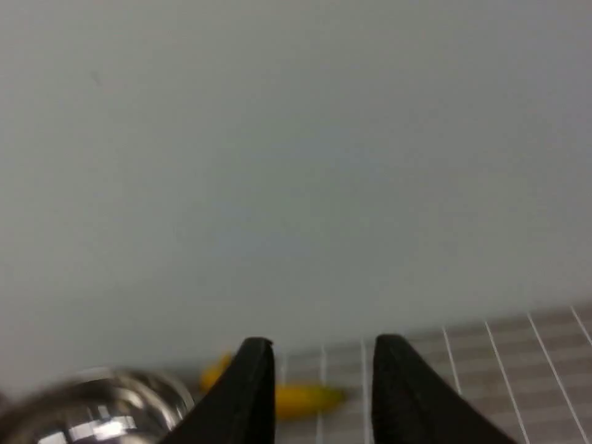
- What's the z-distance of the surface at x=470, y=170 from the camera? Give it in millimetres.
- About 460 millimetres.
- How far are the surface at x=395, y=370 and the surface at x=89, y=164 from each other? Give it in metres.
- About 0.433 metres.
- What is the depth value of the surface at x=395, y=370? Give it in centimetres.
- About 9.7 centimetres.
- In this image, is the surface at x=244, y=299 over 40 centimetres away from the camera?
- Yep.
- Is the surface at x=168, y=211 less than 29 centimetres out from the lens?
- Nope.
